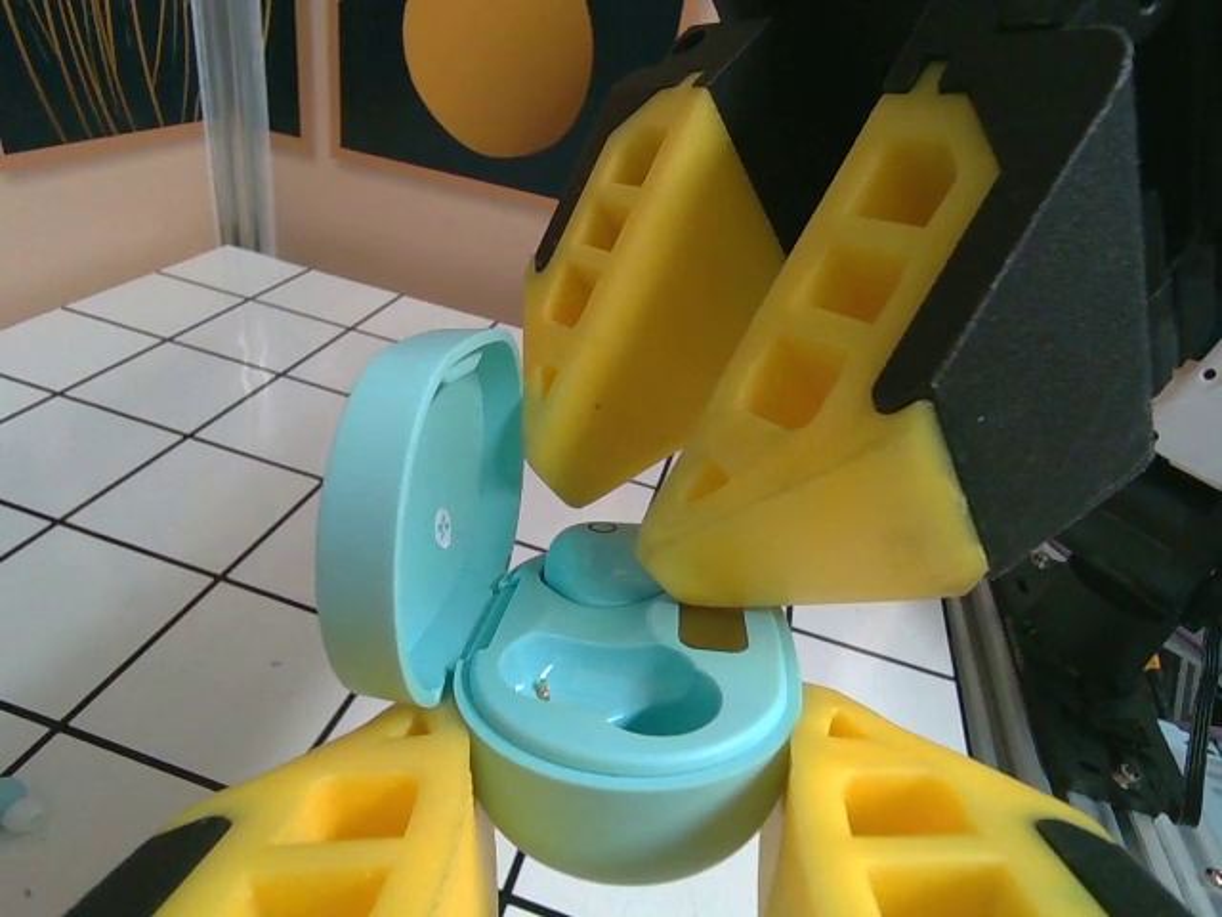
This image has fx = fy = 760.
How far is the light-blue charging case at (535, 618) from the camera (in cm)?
7.7
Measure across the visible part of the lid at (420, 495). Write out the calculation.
Real size ≈ 4.1 cm
Edge pixels: (400, 699), (437, 332)
Size in the image = √((437 - 400)² + (699 - 332)²) = 369 px
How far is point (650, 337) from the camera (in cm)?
11.8
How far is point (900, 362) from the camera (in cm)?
7.3
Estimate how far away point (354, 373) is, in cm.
59.6
